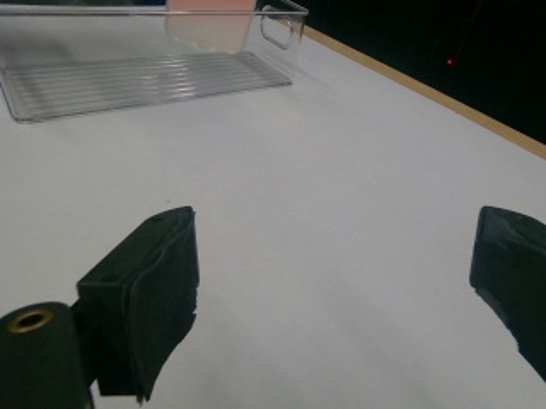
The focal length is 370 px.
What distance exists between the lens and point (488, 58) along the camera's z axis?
158.6 cm

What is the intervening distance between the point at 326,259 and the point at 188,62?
268 mm

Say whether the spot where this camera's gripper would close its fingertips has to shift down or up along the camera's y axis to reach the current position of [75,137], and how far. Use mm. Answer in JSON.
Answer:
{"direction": "up", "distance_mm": 55}

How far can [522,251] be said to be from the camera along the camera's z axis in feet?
0.243

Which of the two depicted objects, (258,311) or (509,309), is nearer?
(509,309)

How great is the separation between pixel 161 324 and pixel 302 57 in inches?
17.71

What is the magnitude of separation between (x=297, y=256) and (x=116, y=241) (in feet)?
0.317

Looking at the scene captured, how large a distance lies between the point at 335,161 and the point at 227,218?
0.363 ft

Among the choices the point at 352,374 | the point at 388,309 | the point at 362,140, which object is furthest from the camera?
the point at 362,140

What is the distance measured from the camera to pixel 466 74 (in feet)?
5.560

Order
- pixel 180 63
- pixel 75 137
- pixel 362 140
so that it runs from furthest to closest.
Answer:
pixel 180 63
pixel 362 140
pixel 75 137

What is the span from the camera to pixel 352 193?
26.2 centimetres

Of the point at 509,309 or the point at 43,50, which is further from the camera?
the point at 43,50

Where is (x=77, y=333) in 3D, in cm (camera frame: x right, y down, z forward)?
(-3.3, 2.2, 6.4)

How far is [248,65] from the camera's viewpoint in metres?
0.401

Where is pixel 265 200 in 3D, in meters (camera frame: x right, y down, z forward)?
(-0.004, -0.003, 0.243)

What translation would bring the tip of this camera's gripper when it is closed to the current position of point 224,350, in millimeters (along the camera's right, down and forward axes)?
(-38, 55, 51)

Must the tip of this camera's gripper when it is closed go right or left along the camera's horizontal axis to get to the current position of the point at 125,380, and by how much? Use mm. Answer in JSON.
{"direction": "left", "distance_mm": 43}

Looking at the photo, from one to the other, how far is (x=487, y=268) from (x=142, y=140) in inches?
9.69

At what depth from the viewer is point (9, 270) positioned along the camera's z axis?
17.9 cm

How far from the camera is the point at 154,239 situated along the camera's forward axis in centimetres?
7.9

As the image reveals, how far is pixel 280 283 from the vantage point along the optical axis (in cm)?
19.3

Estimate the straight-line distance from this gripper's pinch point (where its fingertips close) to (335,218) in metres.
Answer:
0.129

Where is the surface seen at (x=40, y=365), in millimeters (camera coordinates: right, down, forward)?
(-32, 22, 53)

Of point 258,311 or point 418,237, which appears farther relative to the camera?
point 418,237

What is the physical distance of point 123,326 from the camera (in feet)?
0.211

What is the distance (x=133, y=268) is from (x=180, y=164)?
19.8 centimetres
